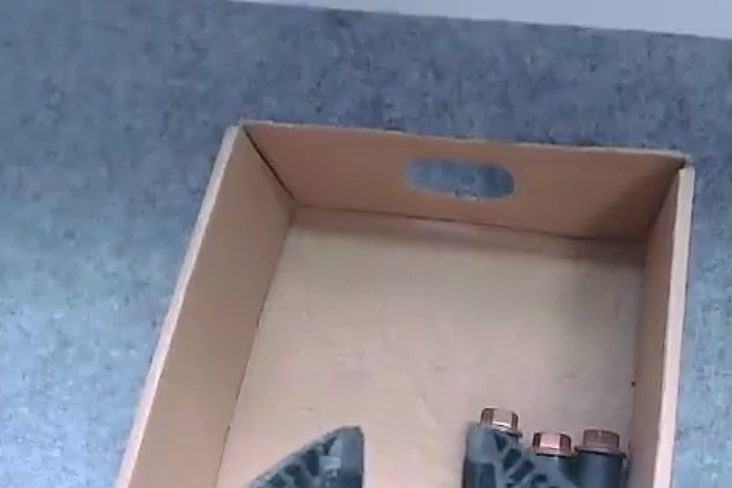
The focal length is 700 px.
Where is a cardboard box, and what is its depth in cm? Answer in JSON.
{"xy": [346, 293], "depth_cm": 33.6}
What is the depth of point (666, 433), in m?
0.226
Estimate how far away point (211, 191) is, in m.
0.288
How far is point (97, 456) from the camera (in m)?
0.333
